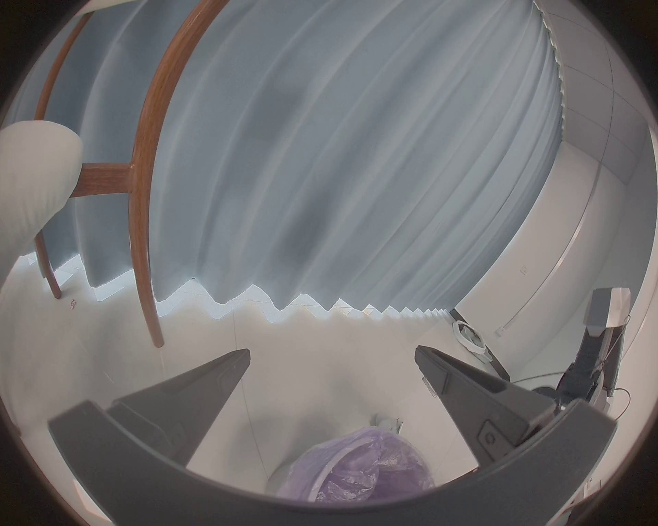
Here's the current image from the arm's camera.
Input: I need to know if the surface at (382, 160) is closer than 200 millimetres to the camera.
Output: No
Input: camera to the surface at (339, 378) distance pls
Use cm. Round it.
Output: 50 centimetres
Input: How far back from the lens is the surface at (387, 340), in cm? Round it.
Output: 79 centimetres
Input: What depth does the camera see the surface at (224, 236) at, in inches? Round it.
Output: 14 inches
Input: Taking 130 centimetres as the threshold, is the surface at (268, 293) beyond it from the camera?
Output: No
